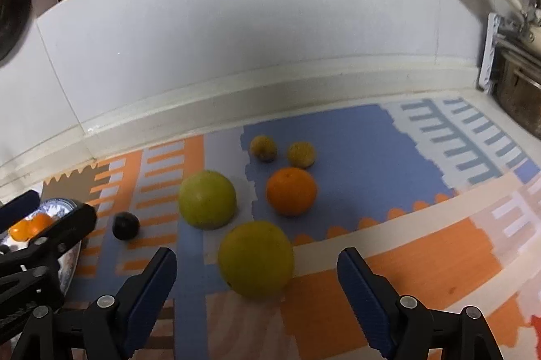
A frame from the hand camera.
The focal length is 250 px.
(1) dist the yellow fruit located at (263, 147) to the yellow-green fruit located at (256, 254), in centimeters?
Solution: approximately 13.2 cm
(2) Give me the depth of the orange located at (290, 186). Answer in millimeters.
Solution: approximately 188 mm
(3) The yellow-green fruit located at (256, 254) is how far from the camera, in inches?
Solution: approximately 5.4 in
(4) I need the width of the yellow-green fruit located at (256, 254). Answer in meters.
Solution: approximately 0.045 m
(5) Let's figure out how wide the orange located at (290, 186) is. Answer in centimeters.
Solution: approximately 3.9 cm
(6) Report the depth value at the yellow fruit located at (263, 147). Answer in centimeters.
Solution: approximately 24.7 cm
